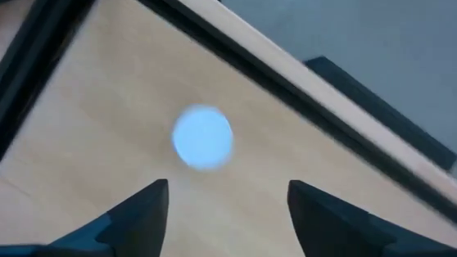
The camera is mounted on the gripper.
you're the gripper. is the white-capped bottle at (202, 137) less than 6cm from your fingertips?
yes
